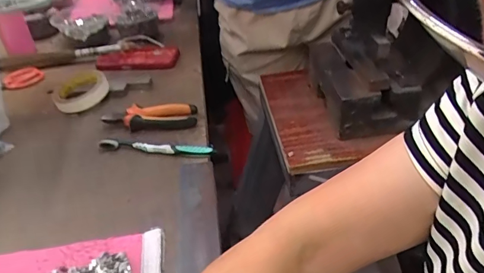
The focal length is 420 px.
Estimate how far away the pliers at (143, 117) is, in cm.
70.0
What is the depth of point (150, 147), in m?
0.631
